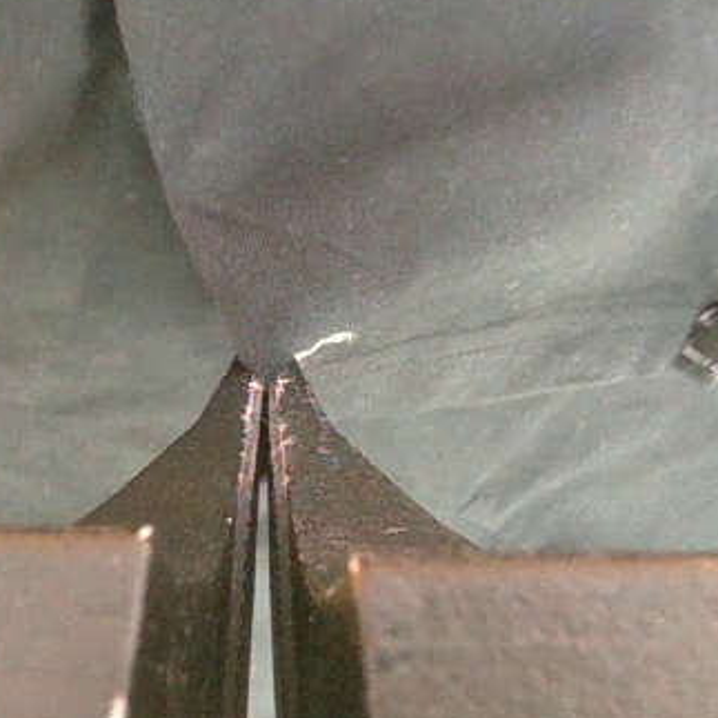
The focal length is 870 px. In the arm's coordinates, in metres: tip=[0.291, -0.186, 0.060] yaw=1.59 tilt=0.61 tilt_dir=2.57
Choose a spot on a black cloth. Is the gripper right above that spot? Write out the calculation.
Black cloth: at (465, 50)
Going straight down, the gripper lands at: (190, 282)
Gap right in the image: about 0.054 m
Gap up in the image: about 0.050 m
Image right, in the arm's axes = (cos(yaw), sin(yaw)) = (cos(1.59), sin(1.59)) = (-0.019, 1.000)
Image up, in the arm's axes = (-sin(yaw), cos(yaw)) = (-1.000, -0.019)
Move = gap right * image right + gap up * image up = 0.054 * (-0.019, 1.000) + 0.050 * (-1.000, -0.019) = (-0.051, 0.053) m
Target = tip + move = (0.291, -0.186) + (-0.051, 0.053) = (0.240, -0.133) m
Distance to move = sqrt((-0.051)^2 + 0.053^2) = 0.074 m
Lined up (within 0.02 m)? 0.074 >= 0.02, so no
